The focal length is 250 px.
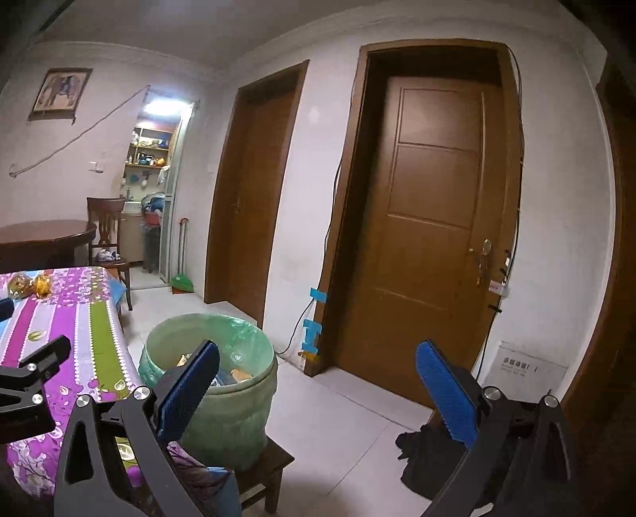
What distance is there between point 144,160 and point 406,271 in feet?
13.098

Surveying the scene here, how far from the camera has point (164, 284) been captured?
2.517 meters

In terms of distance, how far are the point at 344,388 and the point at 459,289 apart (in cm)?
92.3

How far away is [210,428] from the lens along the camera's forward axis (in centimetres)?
29.4

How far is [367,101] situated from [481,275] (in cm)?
121.7

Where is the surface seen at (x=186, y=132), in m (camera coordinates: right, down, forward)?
(-1.512, -1.599, 2.180)

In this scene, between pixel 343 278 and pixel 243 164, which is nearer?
pixel 343 278

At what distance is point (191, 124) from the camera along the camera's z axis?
2.175 meters

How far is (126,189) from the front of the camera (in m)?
2.819

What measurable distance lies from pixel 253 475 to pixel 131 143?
4.199 metres

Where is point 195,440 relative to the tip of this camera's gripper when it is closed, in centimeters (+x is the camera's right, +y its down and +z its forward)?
(-20.0, 23.7, 16.2)

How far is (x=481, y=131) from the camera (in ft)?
3.338

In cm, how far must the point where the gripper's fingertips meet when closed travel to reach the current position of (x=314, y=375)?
155.9

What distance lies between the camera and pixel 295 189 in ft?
5.032

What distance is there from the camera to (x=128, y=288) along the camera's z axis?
1727 mm

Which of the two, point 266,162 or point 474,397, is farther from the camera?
point 266,162

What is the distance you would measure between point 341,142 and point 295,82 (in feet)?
3.185

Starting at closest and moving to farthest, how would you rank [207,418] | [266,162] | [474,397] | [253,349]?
[474,397], [207,418], [253,349], [266,162]

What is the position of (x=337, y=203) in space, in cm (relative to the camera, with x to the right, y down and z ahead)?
(11.1, -38.5, 133.7)

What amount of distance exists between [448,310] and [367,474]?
950mm

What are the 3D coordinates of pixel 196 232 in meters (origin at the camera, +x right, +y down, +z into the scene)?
(-1.309, -0.425, 2.382)

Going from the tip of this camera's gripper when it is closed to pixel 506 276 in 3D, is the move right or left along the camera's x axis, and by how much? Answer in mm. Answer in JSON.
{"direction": "right", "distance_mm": 865}

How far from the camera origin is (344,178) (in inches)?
51.04

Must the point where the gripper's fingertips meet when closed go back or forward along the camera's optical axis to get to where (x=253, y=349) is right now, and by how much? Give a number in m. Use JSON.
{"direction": "forward", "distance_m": 0.363}

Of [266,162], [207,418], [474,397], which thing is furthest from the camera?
[266,162]

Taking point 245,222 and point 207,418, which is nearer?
point 207,418

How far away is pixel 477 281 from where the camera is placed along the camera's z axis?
111.6cm
